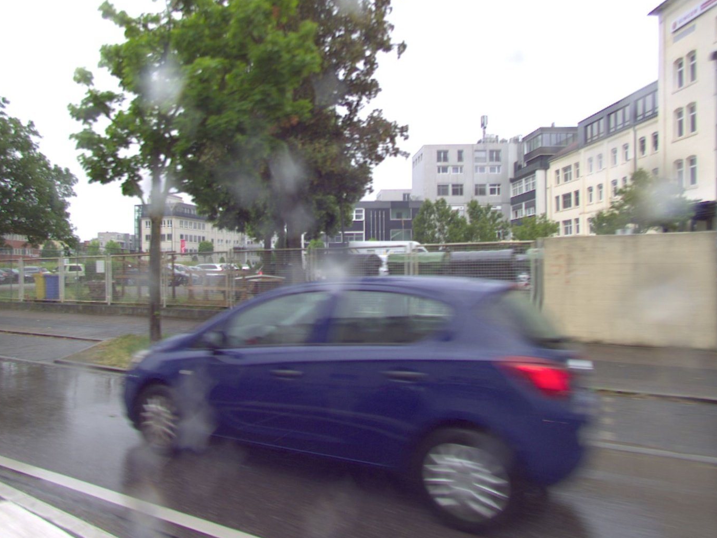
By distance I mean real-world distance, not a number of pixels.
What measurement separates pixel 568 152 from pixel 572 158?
3.48ft

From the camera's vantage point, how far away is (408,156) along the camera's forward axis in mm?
16438

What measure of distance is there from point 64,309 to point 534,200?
7474cm

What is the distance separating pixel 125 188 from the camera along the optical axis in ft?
30.6

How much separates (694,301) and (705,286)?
273 millimetres

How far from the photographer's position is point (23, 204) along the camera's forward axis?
101ft

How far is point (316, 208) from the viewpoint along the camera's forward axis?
66.3 ft

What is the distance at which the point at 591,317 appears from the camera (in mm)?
4096

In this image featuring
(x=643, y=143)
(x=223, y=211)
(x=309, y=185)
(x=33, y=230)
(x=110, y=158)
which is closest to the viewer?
(x=110, y=158)

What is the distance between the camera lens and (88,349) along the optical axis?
999cm

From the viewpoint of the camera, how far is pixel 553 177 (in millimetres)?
78216

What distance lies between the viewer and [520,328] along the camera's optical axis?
3.16 metres

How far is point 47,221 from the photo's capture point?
2653 centimetres

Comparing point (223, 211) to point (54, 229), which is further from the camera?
point (54, 229)

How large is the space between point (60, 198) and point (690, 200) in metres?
33.5

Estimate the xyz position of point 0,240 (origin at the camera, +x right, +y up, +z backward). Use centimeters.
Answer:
(-2279, 176, -3080)

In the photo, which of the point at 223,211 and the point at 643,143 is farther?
the point at 643,143

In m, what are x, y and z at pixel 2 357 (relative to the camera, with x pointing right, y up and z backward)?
(-6.82, -1.65, -9.31)

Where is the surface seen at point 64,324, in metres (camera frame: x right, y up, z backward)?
(-8.25, -1.52, -13.82)

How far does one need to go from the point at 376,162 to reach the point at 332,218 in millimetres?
6974

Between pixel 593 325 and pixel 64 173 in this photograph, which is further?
pixel 64 173

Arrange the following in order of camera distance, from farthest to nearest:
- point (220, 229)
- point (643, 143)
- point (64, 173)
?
point (643, 143), point (64, 173), point (220, 229)

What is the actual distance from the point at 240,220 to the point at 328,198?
255 inches
